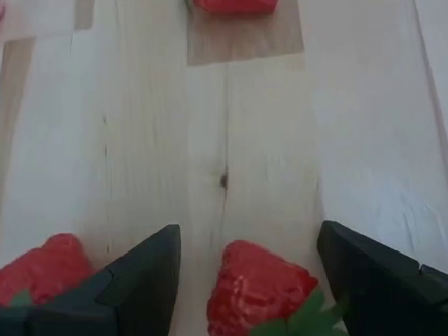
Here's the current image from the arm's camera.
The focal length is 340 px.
the strawberry at pixel (271, 322) relative to the jaws, all three axes please
Measure in mm.
=> right 2mm, down 9mm and back 29mm
